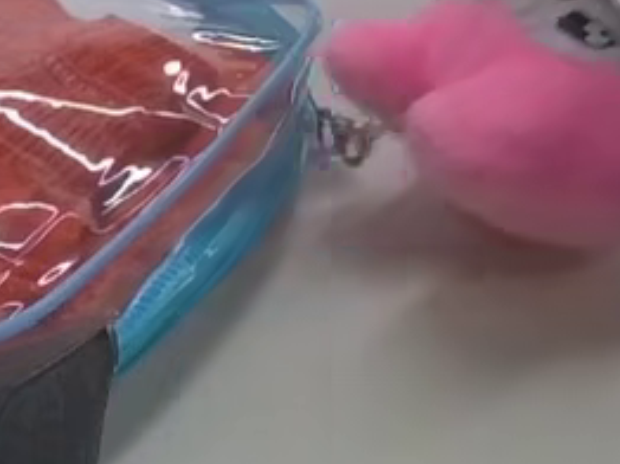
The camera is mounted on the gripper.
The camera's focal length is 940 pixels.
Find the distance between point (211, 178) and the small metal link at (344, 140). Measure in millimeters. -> Approx. 69mm
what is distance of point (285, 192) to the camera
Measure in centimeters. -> Approx. 25.1cm
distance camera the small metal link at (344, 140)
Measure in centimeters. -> Approx. 28.0cm
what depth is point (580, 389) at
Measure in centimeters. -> Approx. 21.5cm
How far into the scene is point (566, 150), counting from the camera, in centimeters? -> Approx. 21.7cm
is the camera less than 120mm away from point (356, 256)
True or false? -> False
